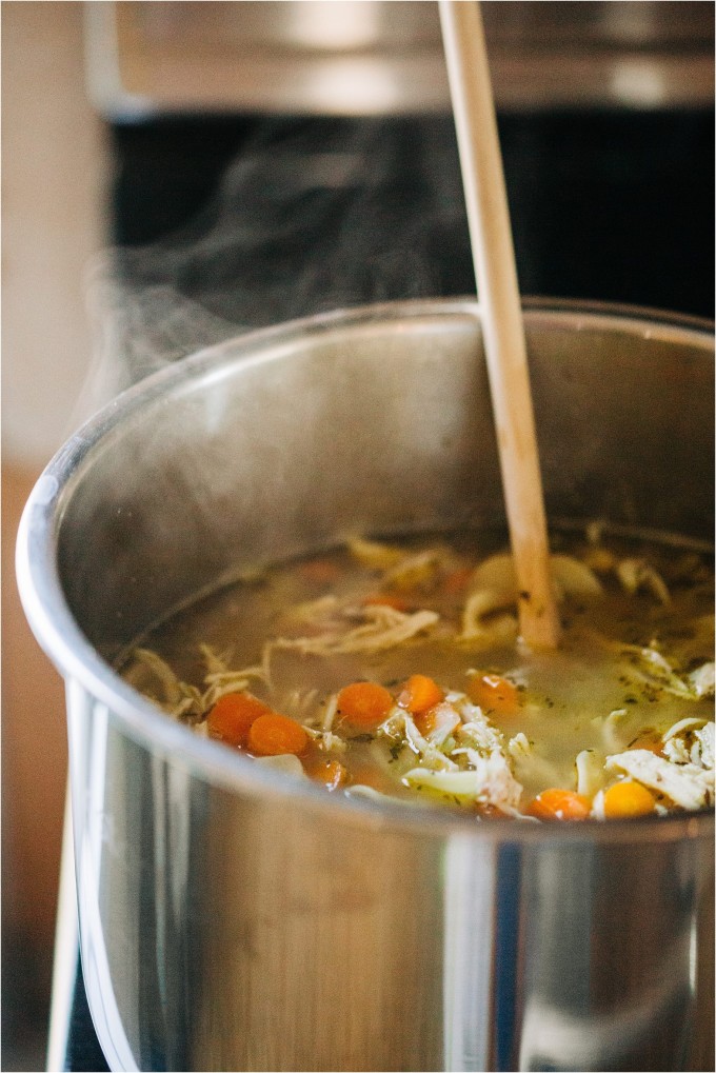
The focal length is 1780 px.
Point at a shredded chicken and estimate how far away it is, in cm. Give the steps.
Position in the image: (368, 632)
Edge pixels: (275, 647), (438, 617)
Span in the image = √((438 - 275)² + (647 - 617)²) = 166 px
Physical span ≈ 6.4 cm
Distance = focal length · physical span / span in the image = 1780 · 6.4 / 166 = 68.6 cm
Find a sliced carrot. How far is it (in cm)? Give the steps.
Position in the image: (559, 805)
Edge pixels: (529, 806), (591, 805)
Span in the image = √((591 - 529)² + (806 - 805)²) = 62 px
Physical span ≈ 2.0 cm
Distance = focal length · physical span / span in the image = 1780 · 2.0 / 62 = 57.4 cm
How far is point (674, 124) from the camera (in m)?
0.873
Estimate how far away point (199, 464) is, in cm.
67.0
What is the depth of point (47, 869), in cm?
64.6
